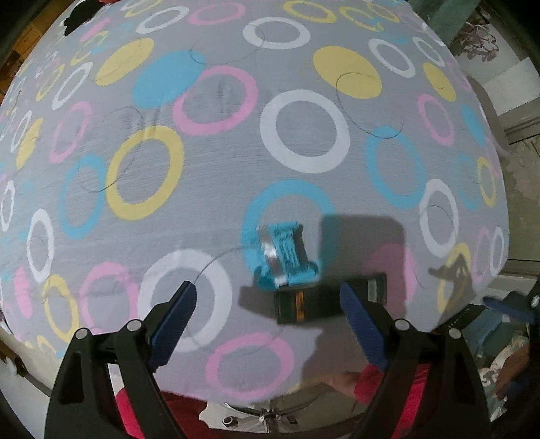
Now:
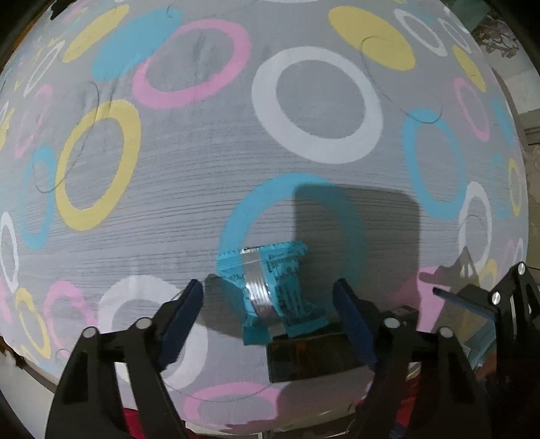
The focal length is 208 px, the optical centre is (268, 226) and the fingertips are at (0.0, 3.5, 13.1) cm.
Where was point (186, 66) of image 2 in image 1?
[213, 105]
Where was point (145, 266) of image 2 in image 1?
[188, 243]
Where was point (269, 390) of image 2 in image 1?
[278, 341]
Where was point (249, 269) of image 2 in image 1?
[263, 238]
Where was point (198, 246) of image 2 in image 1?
[228, 226]
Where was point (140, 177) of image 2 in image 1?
[184, 182]
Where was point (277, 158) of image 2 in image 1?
[277, 170]
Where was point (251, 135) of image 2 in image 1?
[261, 156]
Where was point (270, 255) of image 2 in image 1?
[276, 230]
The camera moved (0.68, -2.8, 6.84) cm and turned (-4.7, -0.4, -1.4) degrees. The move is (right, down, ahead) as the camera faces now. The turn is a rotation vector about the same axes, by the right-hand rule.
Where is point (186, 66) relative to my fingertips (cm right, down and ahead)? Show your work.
Match in image 1: (213, 105)
Lens distortion: too large to triangulate
Depth ≈ 11.5 cm
Right of the camera ≈ -6.3 cm
Down from the camera ≈ -12.4 cm
Offset = (right, down, depth) - fingertips = (-6.3, -12.4, 11.5) - (0.0, 3.5, 13.1) = (-6.3, -15.9, -1.6) cm
Between the fingers? no
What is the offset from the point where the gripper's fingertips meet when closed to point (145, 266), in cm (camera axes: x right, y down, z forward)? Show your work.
Match in image 1: (188, 243)
Lens distortion: too large to triangulate
Depth ≈ 11.8 cm
Right of the camera ≈ -8.1 cm
Down from the camera ≈ 2.7 cm
Offset = (right, down, depth) - fingertips = (-8.1, 2.7, 11.8) - (0.0, 3.5, 13.1) = (-8.1, -0.8, -1.3) cm
Between the fingers? no
